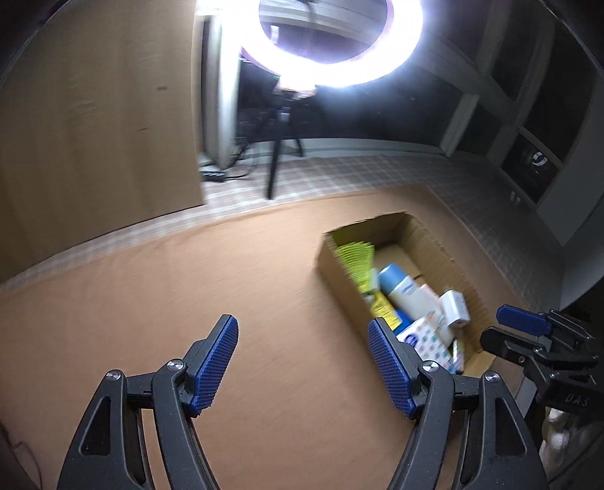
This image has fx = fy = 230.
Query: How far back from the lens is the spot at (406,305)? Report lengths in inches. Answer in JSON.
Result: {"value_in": 10.7}
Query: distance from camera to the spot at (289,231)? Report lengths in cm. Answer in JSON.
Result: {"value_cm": 36.5}
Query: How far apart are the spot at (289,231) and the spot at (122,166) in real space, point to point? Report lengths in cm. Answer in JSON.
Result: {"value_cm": 29.4}
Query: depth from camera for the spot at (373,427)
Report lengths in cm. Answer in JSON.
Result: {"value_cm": 20.4}
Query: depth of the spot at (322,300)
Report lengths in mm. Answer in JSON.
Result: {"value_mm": 299}
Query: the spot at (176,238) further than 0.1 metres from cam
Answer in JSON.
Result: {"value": true}
